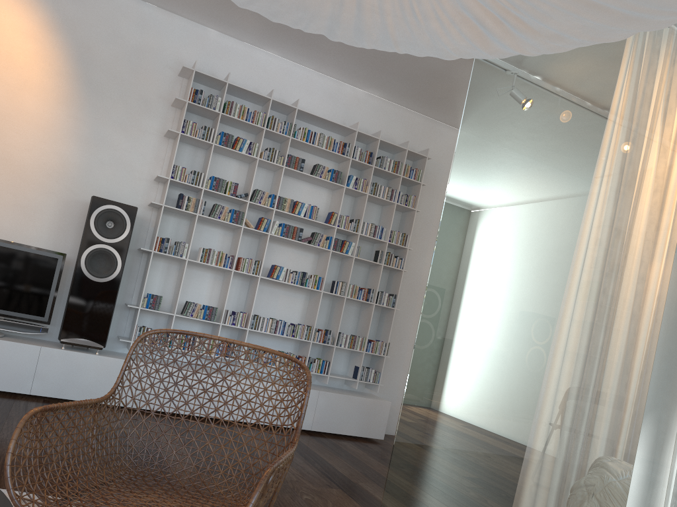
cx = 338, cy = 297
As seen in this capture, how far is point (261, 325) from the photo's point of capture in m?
4.38

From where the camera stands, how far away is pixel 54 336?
399 cm

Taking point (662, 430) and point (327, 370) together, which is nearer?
point (662, 430)

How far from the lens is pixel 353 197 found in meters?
4.86

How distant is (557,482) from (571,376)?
32cm

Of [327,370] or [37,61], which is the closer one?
[37,61]

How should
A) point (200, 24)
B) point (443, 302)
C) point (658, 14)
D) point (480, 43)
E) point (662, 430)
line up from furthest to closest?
point (200, 24) → point (443, 302) → point (662, 430) → point (480, 43) → point (658, 14)

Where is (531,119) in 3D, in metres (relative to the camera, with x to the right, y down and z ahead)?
(0.72, -0.67, 2.19)

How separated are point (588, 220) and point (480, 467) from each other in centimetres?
90

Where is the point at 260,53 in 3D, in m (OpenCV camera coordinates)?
(-0.60, -1.87, 4.48)

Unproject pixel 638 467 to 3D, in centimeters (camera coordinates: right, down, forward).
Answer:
(77, 44, 151)

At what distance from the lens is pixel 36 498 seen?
211 centimetres

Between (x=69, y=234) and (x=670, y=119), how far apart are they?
3.63 meters

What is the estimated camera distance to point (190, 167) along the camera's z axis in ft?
14.1

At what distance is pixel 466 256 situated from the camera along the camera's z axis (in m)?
2.37

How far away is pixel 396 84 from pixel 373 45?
3468 millimetres

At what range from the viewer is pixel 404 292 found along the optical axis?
16.7 ft

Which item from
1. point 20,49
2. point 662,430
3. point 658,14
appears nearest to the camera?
point 658,14

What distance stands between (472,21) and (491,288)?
1241mm

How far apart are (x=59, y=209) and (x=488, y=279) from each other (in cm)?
307

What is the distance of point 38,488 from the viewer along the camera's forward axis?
5.27ft

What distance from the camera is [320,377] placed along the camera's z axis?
472 cm
